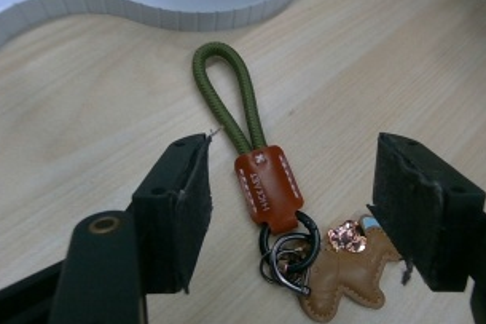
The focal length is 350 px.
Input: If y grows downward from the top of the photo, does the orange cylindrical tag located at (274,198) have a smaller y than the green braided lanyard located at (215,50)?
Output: No.
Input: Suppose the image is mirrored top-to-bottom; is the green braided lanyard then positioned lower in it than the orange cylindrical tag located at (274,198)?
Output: Yes.
